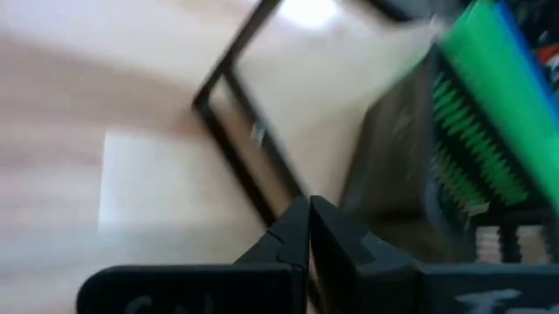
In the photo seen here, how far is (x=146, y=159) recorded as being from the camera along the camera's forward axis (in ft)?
0.438

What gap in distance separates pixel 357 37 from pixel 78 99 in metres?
0.286

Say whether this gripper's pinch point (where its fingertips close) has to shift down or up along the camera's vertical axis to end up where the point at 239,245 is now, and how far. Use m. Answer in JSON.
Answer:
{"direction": "down", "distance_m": 0.026}

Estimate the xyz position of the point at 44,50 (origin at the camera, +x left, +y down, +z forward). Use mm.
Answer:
(103, -48, 121)

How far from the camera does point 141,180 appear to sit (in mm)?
129

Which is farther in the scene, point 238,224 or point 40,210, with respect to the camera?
point 238,224

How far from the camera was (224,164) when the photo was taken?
0.159m

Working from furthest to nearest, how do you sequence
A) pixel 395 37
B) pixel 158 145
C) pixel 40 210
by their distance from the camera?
pixel 395 37
pixel 158 145
pixel 40 210

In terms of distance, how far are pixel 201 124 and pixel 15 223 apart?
0.289ft

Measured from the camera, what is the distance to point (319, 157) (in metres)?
0.211

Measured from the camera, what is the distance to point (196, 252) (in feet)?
0.440

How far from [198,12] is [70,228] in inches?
5.73

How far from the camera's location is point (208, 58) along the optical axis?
0.579ft

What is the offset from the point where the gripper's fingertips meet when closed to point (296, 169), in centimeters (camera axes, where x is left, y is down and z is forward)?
(0.0, -1.3, 8.3)

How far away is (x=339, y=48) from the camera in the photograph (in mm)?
285

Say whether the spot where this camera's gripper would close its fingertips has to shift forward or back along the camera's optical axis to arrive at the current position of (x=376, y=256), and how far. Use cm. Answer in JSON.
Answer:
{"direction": "back", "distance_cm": 4.8}

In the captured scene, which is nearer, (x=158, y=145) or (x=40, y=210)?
(x=40, y=210)

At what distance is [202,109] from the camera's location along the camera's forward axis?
0.162 meters

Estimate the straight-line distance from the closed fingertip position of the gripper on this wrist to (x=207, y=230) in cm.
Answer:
5.9

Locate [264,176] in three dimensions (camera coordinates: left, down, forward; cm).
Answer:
(1.1, 1.0, 17.2)

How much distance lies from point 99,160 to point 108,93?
33mm

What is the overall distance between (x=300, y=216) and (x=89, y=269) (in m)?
0.086

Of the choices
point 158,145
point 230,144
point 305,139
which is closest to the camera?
point 158,145

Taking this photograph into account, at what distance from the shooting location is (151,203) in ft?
0.422

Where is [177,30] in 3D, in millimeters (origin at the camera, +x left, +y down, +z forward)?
(63, -78, 168)

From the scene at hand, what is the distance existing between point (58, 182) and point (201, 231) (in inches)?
2.44

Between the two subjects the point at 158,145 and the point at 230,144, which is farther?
the point at 230,144
